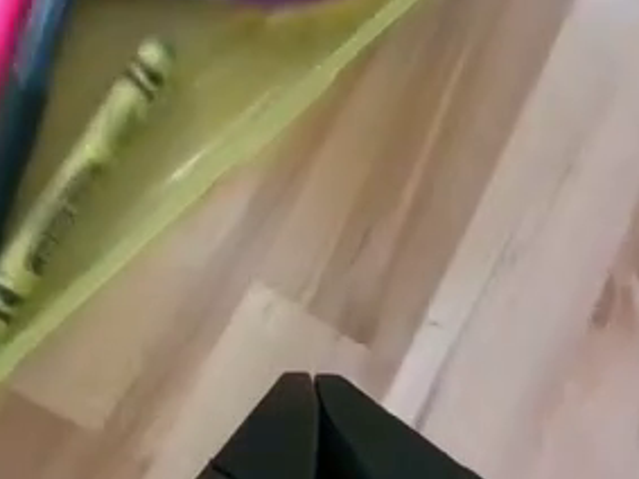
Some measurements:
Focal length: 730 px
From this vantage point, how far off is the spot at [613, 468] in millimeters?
The estimated depth of the spot at [613, 468] from the camera is 200 millimeters.
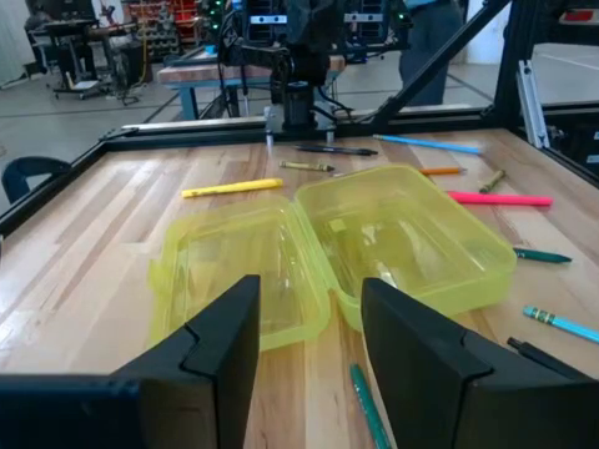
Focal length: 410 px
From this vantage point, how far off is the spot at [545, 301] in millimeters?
The estimated depth of the spot at [545, 301] from the camera is 333 millimeters.
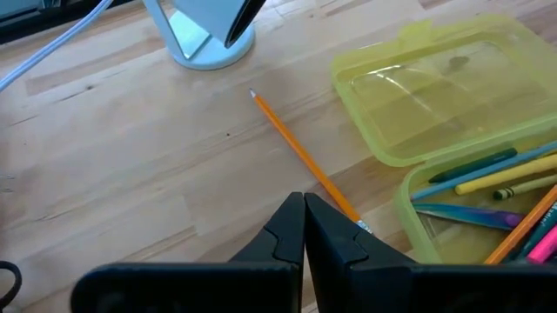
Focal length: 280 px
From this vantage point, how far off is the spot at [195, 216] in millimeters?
The estimated depth of the spot at [195, 216] from the camera is 251 millimeters.
